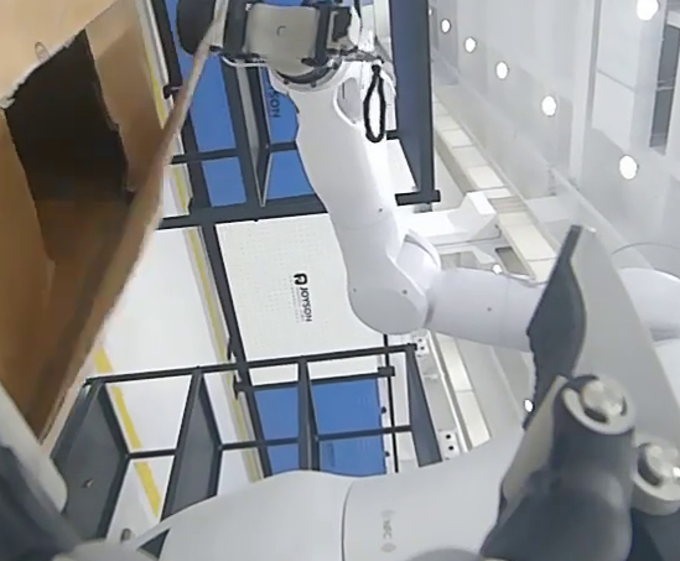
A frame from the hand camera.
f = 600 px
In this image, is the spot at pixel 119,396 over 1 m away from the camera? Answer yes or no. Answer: yes
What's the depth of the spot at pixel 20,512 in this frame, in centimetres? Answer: 6.6 cm
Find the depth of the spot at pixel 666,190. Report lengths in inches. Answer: 211.2 in
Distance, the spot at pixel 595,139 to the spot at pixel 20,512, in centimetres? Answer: 660.4 cm
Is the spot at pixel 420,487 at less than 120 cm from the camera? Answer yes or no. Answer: yes
